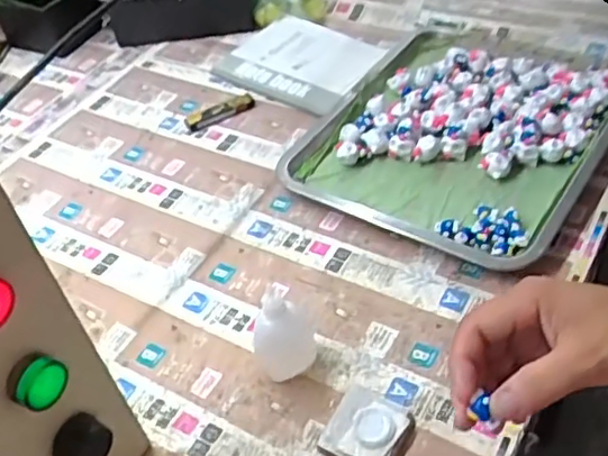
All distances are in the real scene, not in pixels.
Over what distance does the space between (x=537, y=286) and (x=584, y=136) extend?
0.292 meters

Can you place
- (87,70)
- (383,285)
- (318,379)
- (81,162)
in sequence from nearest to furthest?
(318,379), (383,285), (81,162), (87,70)

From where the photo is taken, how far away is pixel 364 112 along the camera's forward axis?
26.19 inches

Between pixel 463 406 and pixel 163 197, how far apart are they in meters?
0.389

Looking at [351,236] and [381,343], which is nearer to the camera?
[381,343]

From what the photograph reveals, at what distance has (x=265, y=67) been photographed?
29.49 inches

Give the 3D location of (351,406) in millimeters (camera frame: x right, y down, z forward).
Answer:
(33, 126, 478)

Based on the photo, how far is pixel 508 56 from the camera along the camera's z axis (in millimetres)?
704

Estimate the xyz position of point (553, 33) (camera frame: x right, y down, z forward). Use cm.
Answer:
(27.3, -21.3, 73.6)

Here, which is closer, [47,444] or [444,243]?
[47,444]

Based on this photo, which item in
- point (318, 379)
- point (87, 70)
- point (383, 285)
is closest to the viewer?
point (318, 379)

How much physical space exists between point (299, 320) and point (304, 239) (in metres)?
0.127

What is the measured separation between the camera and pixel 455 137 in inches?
24.67

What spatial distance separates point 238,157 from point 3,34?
1.319 ft

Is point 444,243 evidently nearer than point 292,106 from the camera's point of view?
Yes

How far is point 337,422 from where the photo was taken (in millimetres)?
469

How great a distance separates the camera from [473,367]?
1.212ft

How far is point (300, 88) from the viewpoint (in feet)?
2.390

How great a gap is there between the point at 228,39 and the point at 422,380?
483mm

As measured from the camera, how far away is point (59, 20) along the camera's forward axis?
31.06 inches

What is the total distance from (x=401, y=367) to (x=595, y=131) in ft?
0.988

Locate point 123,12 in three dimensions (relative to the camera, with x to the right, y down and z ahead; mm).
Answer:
(-205, -244, 770)

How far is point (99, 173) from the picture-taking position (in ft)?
2.275
